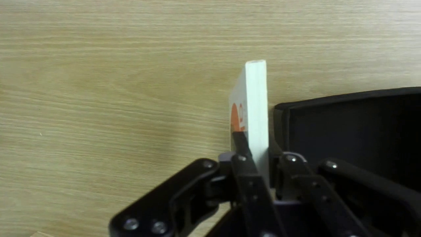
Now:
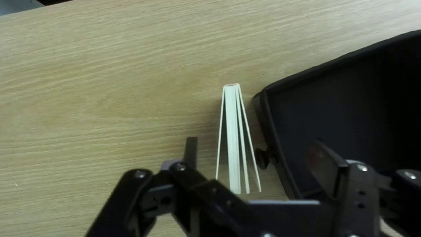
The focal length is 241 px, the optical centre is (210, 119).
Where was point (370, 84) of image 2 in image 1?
[385, 120]
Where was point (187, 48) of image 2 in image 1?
[224, 45]
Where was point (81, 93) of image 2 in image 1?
[114, 64]
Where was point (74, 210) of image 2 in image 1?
[88, 168]
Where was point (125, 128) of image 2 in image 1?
[149, 106]
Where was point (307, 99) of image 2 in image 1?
[324, 120]
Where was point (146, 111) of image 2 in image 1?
[171, 96]
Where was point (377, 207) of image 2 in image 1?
on the gripper
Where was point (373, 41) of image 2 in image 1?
[401, 80]
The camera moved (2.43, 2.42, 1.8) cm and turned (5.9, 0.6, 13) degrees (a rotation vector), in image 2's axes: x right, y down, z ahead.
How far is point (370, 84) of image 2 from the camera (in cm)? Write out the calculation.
In image 1: (385, 120)
Lens distortion: small
With the camera's turn undone = (385, 120) rotated by (-5.9, -0.6, -13) degrees = (379, 106)
Disparity in y = 106 - 84 = 22 px
Pixels from centre = 106 - 119 = -13 px
Depth = (focal length * move down - pixels from centre * move ahead) / disparity = (241 * 2.42 - (-13) * 1.8) / 22 = (583.22 - (-23.4)) / 22 = 606.62 / 22 = 27.6 cm
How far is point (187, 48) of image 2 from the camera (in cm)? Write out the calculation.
In image 1: (224, 45)
Lens distortion: small
With the camera's turn undone = (224, 45) rotated by (-5.9, -0.6, -13) degrees = (207, 70)
Disparity in y = 70 - 48 = 22 px
Pixels from centre = 70 - 119 = -49 px
Depth = (focal length * move down - pixels from centre * move ahead) / disparity = (241 * 2.42 - (-49) * 1.8) / 22 = (583.22 - (-88.2)) / 22 = 671.42 / 22 = 30.5 cm
